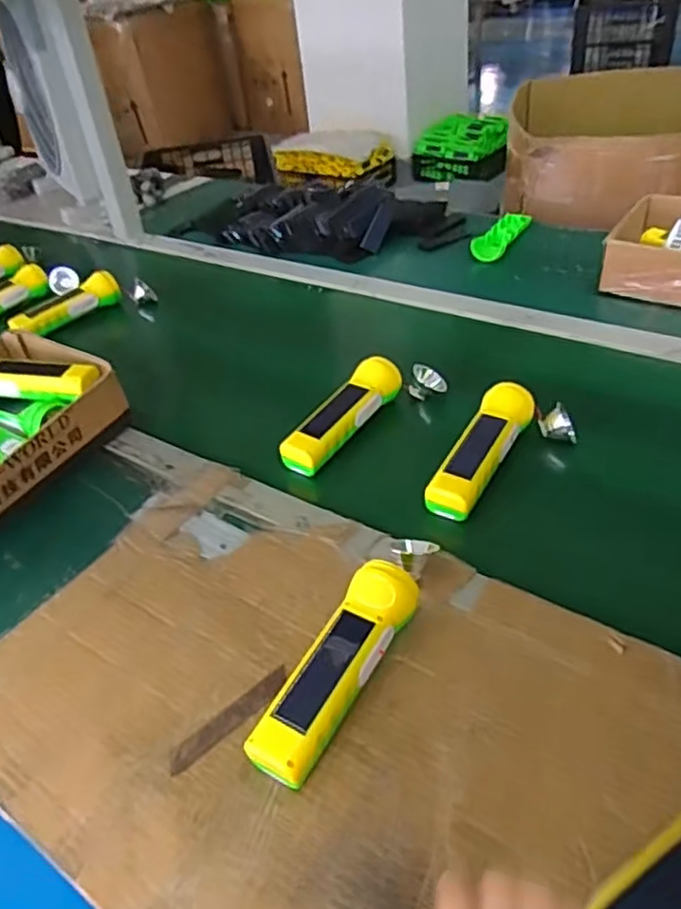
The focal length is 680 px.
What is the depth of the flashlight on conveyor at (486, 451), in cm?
65.4
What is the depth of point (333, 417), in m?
0.702
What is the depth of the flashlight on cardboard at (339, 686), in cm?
48.0
